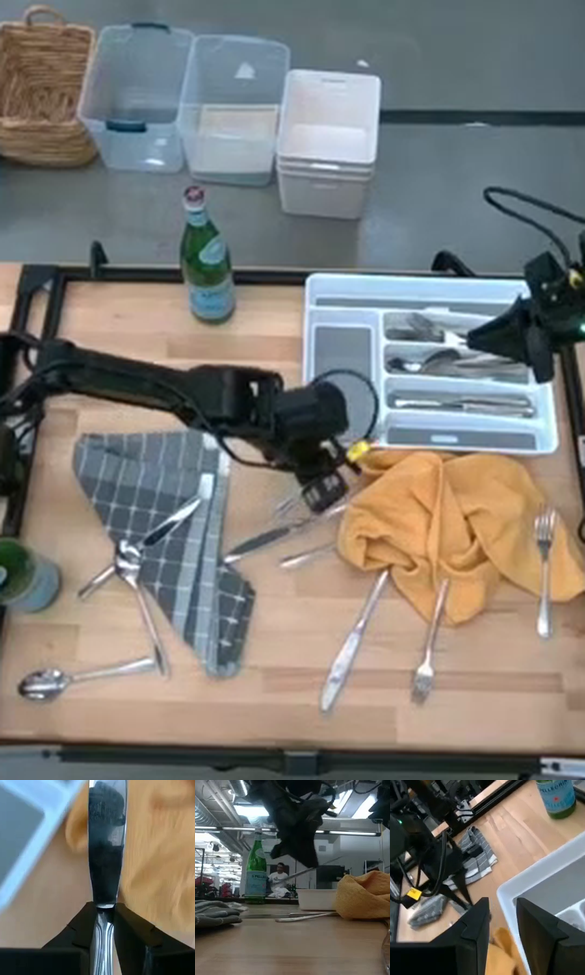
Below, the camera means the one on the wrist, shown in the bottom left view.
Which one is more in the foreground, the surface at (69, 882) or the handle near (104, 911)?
Closer: the handle near (104, 911)

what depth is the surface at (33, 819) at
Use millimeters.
Maybe 186 millimeters.

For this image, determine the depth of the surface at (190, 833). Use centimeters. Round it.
The surface at (190, 833) sits about 19 centimeters away.

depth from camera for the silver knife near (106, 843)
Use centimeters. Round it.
9 centimeters, roughly.

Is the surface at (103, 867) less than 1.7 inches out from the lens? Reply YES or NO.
NO

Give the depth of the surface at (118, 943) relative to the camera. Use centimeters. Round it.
I'd say 9 centimeters.

